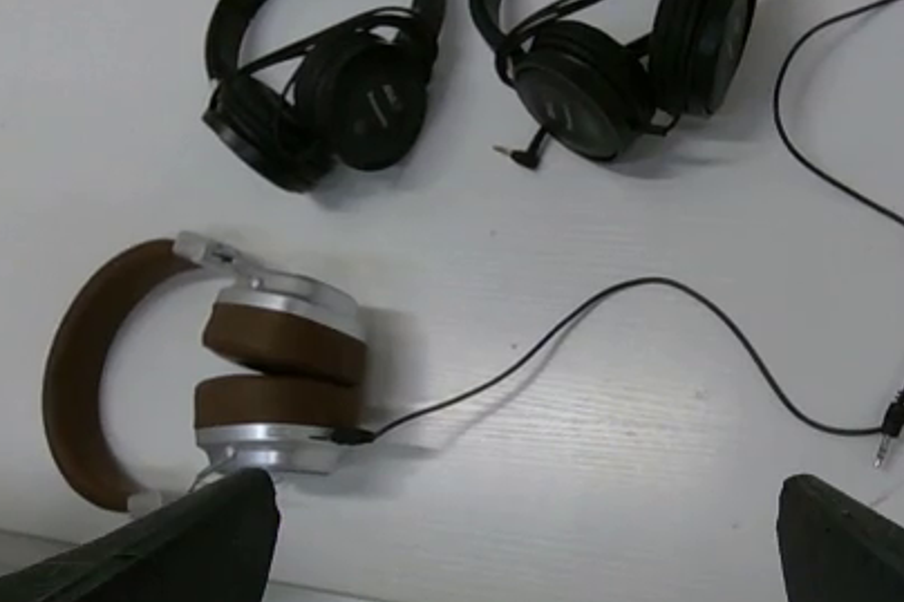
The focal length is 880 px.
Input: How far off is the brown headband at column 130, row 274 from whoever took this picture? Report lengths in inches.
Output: About 20.2 inches.
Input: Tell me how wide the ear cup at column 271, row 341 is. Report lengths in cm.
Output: Something like 2.9 centimeters.
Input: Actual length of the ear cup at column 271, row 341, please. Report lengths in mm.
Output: I'd guess 80 millimeters.
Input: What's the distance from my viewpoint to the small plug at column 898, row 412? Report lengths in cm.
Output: Looks like 37.5 centimeters.
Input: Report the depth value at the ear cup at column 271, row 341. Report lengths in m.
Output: 0.417 meters, roughly.
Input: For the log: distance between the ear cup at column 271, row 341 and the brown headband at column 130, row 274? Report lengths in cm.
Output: Estimated: 15.5 centimeters.
